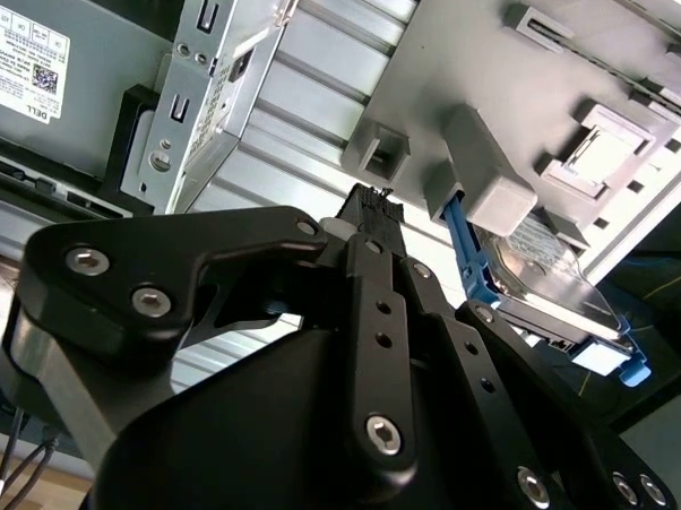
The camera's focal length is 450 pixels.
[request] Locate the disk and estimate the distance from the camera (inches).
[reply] <550, 277>, 11 inches
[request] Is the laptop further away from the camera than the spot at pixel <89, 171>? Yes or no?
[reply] I'd need a view that shows the laptop, and this one doesn't.
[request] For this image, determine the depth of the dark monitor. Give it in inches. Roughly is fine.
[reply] I can't see the dark monitor here.
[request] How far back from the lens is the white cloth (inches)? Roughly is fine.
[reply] I don't see the white cloth anywhere in the frame.
